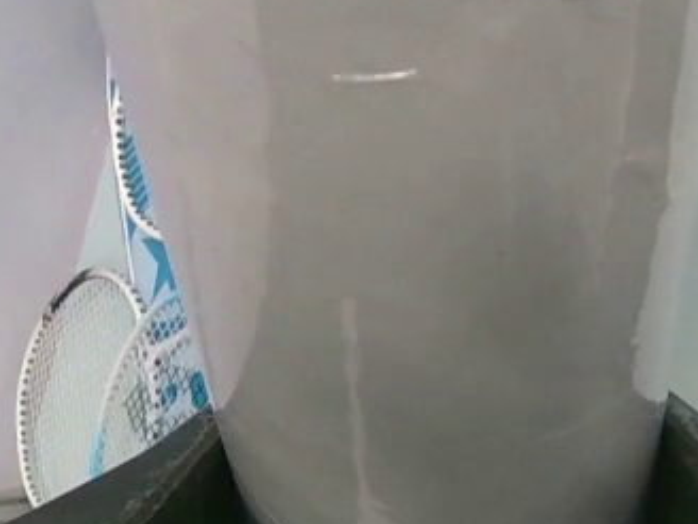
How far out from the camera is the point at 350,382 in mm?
90

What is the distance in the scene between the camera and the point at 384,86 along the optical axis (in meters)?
0.073

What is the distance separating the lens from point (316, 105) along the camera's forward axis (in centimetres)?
7.5

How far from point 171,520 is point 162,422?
1.641ft

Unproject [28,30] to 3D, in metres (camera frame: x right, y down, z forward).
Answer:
(-0.228, -0.166, 0.644)

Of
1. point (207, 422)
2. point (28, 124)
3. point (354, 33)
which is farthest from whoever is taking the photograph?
point (28, 124)

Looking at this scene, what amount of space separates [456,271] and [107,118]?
2.179 feet

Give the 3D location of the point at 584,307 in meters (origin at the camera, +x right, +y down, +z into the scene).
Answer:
(0.025, 0.005, 0.087)

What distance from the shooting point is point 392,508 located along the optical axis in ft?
0.324

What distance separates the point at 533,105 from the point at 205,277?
4.1 centimetres

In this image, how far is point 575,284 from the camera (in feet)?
0.280

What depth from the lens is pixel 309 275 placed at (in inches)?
3.33

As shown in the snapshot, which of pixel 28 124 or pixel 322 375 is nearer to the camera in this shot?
pixel 322 375

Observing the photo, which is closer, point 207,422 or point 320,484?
point 320,484

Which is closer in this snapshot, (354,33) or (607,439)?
(354,33)

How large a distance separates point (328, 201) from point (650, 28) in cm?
3.4

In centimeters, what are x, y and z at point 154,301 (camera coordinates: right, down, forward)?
(-13.3, 2.8, 60.0)

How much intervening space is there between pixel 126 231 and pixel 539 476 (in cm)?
57.5

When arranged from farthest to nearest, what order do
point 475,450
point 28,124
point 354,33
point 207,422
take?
1. point 28,124
2. point 207,422
3. point 475,450
4. point 354,33

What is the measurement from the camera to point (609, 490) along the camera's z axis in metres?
0.106

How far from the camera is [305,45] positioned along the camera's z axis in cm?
7.3

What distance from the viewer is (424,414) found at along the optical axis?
9.0 centimetres
